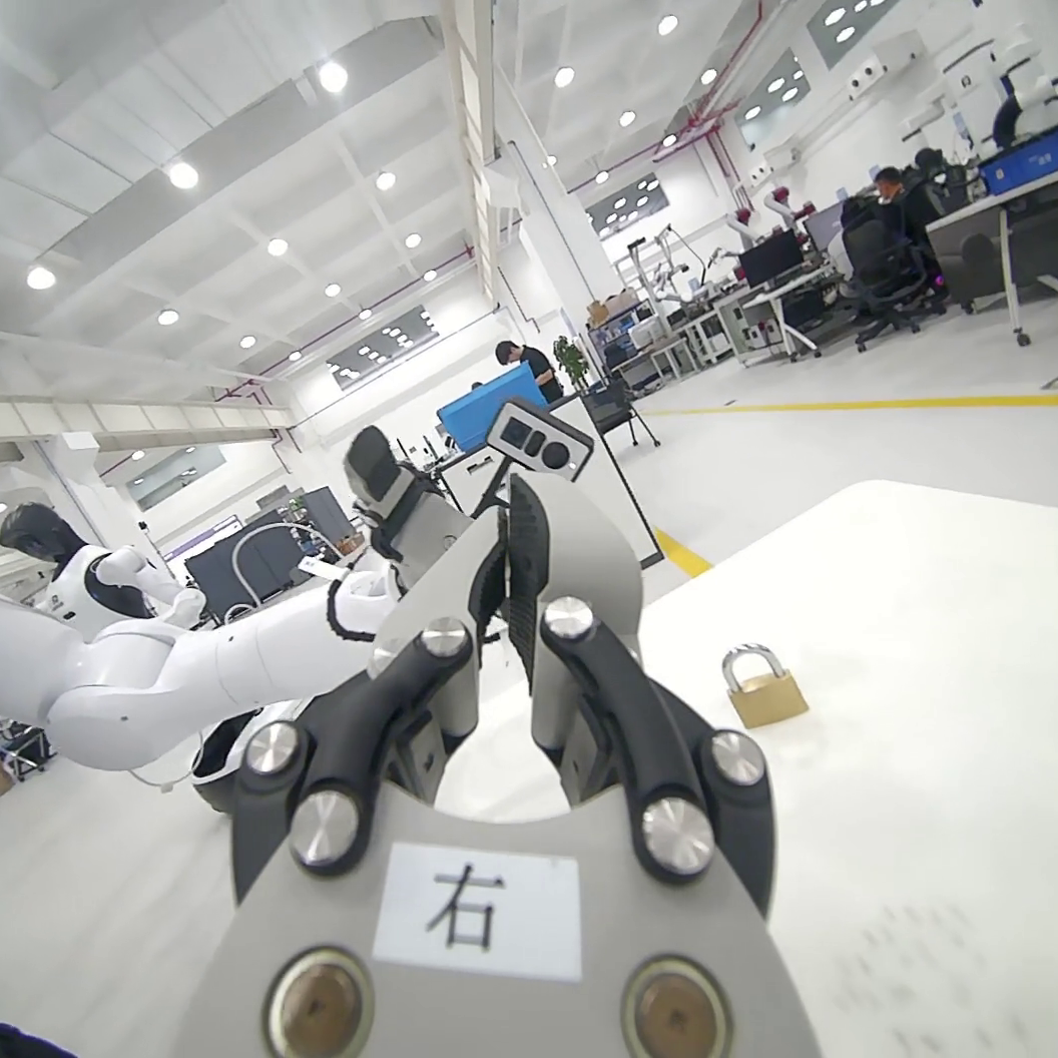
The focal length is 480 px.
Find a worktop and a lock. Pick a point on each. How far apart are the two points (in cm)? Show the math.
Worktop: pixel (940, 653), depth ≈ 29.1 cm
Lock: pixel (765, 684), depth ≈ 32.0 cm
Offset in the image plane ≈ 10.5 cm
Depth offset = 32.0 - 29.1 = 2.9 cm
Straight-line distance = sqrt(offset in the image plane^2 + depth offset^2) = sqrt(10.5^2 + 2.9^2) = 10.9 cm
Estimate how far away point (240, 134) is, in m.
3.084
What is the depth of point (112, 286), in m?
3.728
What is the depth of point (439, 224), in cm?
573.1
